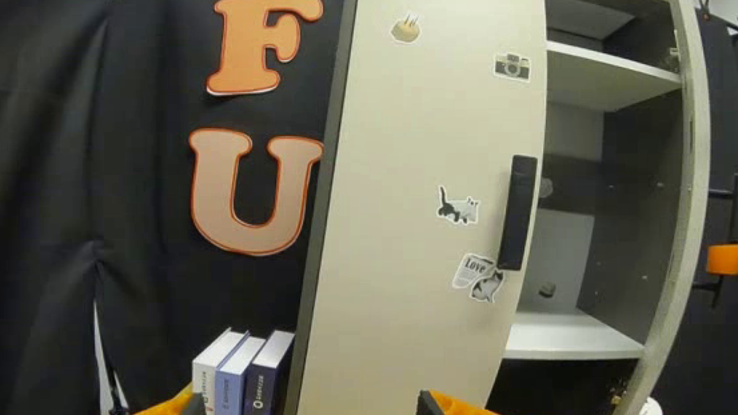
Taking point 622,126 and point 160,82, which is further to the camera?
point 160,82

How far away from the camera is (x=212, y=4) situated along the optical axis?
932 millimetres

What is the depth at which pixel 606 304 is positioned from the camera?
0.685m

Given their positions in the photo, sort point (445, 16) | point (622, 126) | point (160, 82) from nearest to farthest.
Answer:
1. point (445, 16)
2. point (622, 126)
3. point (160, 82)

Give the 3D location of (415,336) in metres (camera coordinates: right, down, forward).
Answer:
(0.062, 0.185, 0.517)

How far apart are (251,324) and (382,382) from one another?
1.855 feet

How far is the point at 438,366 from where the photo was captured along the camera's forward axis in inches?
20.44

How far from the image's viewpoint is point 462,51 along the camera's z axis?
0.500 meters

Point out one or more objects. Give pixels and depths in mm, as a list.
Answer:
- sticker [477,271]: 511 mm
- books [232,403]: 534 mm

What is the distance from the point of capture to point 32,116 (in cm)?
67.6

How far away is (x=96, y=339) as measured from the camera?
3.088ft

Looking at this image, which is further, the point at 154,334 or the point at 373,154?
the point at 154,334

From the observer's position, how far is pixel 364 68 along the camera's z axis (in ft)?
1.640

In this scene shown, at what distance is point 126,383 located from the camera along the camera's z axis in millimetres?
956

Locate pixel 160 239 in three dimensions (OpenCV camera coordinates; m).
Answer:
(-0.518, 0.096, 0.976)

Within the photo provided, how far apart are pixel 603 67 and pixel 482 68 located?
0.666 feet

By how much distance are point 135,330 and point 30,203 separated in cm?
46.8

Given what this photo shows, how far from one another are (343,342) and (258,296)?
52.3 centimetres
